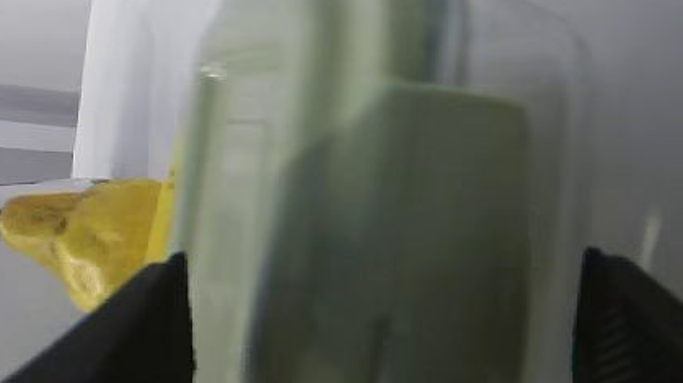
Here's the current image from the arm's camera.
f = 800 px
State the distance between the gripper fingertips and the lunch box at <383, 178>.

0.020 metres

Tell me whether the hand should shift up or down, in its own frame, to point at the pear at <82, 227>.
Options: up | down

down

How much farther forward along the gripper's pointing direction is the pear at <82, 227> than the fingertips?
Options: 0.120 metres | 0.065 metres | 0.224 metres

0.224 metres

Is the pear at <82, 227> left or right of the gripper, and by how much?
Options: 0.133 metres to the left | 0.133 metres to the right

0.133 metres to the left

